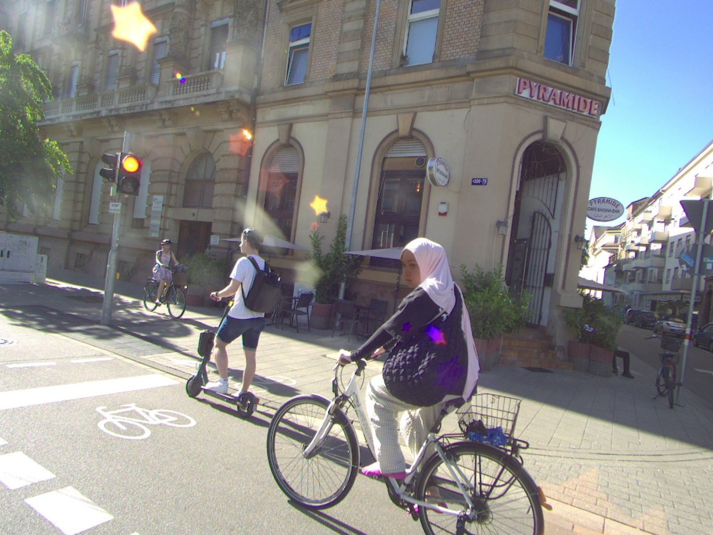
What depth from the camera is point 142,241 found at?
16935 millimetres

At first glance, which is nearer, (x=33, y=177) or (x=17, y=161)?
(x=17, y=161)

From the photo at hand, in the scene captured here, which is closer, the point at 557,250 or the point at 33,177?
the point at 557,250

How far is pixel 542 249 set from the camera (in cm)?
1097

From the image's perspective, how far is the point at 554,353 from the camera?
33.0 ft

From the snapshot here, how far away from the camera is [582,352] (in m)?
9.89

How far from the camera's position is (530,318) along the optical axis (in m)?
11.1

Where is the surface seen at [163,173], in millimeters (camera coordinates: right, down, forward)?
(-7055, -3307, 16184)

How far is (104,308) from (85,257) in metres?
10.5

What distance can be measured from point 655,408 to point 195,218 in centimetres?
1394

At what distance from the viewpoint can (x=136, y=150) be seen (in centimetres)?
1717

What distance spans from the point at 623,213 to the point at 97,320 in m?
12.6

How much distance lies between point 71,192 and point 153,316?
13.2 meters

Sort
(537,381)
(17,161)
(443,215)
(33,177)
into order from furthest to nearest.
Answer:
1. (33,177)
2. (17,161)
3. (443,215)
4. (537,381)

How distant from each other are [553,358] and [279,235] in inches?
325

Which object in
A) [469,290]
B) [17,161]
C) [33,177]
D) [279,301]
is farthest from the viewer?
[33,177]

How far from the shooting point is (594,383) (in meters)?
8.75

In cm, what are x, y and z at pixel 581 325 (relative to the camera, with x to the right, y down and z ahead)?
(514, 127, 997)

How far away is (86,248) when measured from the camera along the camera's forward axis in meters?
19.0

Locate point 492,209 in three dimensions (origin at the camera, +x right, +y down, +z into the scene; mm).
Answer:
(3015, -1239, 9745)

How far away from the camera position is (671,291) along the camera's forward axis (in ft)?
145

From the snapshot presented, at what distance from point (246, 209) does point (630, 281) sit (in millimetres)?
59720

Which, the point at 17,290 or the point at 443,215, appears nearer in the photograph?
the point at 443,215
